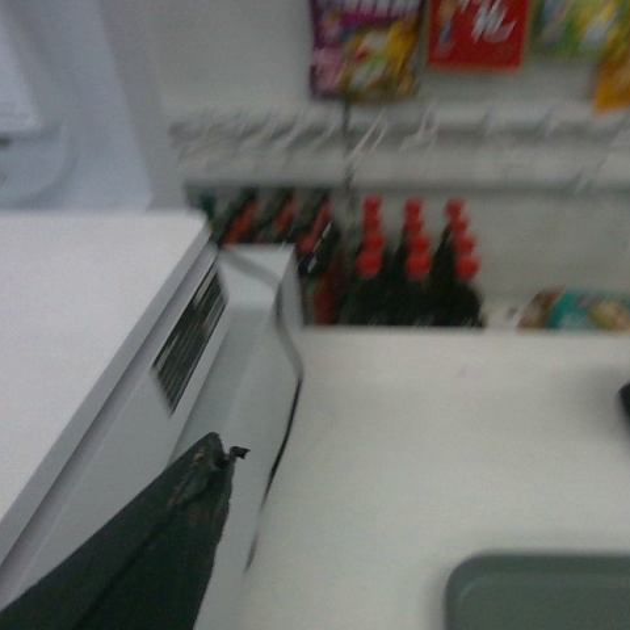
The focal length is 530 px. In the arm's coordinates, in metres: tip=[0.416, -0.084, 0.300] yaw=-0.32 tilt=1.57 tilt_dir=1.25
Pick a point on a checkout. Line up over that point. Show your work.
Checkout: at (482, 433)
Going straight down, the gripper lands: below the picture
Error right in the picture ≈ 0.083 m
Error up in the picture ≈ 0.265 m
Picture right, in the arm's axes = (cos(yaw), sin(yaw)) = (cos(-0.32), sin(-0.32)) = (0.949, -0.315)
Picture up, in the arm's axes = (-sin(yaw), cos(yaw)) = (0.315, 0.949)
Move = error right * picture right + error up * picture up = 0.083 * (0.949, -0.315) + 0.265 * (0.315, 0.949) = (0.162, 0.225) m
Goal = tip + move = (0.416, -0.084) + (0.162, 0.225) = (0.578, 0.141) m
Distance to move = sqrt(0.162^2 + 0.225^2) = 0.277 m
Lined up already (within 0.02 m)? 0.277 >= 0.02, so no
